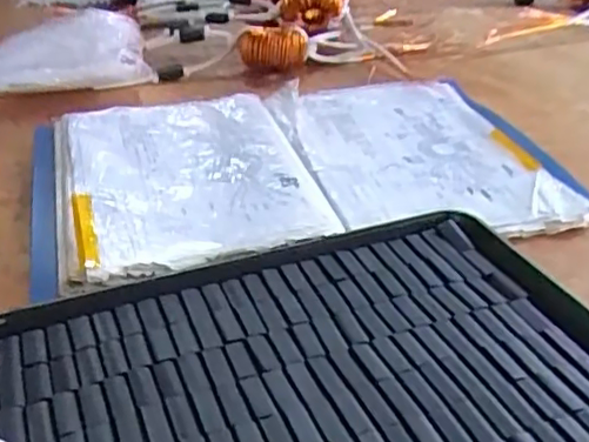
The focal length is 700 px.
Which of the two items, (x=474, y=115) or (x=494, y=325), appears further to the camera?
(x=474, y=115)

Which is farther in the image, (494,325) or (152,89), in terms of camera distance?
(152,89)

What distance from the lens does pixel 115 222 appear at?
555 mm

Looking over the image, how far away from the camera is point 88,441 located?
37.8 cm

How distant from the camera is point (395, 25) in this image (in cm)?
94.6

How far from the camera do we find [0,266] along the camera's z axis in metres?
0.539

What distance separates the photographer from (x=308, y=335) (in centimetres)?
45.3

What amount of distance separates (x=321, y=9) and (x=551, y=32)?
31.3 cm

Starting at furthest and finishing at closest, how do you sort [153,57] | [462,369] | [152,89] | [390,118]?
[153,57] > [152,89] > [390,118] > [462,369]

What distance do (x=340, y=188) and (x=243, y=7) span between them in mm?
436

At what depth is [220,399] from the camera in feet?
1.336

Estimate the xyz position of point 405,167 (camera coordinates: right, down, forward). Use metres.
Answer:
(0.103, -0.050, 0.667)

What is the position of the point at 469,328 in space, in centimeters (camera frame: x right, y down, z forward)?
(11.3, 7.0, 46.3)

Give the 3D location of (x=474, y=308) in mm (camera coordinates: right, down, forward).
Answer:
(120, 59, 479)

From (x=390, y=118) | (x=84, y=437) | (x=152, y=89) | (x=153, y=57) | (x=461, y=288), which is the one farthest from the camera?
(x=153, y=57)

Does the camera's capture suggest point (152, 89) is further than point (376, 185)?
Yes

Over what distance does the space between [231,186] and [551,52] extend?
0.542 meters

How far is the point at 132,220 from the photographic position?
56.0 cm

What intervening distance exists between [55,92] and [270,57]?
0.265 m

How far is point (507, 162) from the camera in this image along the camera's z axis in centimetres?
66.7

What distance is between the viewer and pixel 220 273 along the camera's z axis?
1.658ft

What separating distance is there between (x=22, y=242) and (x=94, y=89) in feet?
1.017

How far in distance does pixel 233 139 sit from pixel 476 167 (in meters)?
0.234
